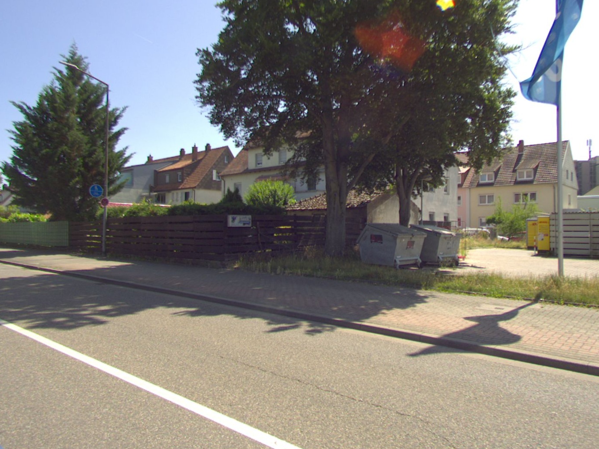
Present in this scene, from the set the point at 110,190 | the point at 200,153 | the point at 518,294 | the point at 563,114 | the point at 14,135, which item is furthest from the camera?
the point at 200,153

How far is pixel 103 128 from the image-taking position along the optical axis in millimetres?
24431

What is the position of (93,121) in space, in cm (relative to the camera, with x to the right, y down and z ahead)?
(-1169, -573, 2501)

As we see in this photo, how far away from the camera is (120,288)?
37.9 ft

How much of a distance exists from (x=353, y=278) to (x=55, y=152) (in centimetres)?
1817

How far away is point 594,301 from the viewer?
308 inches

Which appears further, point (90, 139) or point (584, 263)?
point (90, 139)

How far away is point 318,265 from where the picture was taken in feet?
45.2

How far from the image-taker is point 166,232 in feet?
60.0

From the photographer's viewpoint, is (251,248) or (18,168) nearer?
(251,248)

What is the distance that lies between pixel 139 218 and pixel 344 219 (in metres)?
9.24

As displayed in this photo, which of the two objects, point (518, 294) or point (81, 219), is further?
point (81, 219)

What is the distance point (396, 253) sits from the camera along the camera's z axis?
14.1 metres

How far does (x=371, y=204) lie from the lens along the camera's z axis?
22.0 m

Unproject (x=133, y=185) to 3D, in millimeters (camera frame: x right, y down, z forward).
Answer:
(-21257, -4836, 56557)

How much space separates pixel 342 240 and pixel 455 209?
25215 mm

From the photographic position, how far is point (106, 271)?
1495 cm

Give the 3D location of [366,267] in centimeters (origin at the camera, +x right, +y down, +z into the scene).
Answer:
(212, 132, 1347)

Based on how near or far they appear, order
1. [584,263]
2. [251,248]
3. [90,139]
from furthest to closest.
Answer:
[90,139], [584,263], [251,248]

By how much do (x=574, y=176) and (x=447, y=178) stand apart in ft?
138

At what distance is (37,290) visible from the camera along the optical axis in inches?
423

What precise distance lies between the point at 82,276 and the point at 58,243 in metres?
14.1

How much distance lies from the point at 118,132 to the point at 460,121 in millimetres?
20585
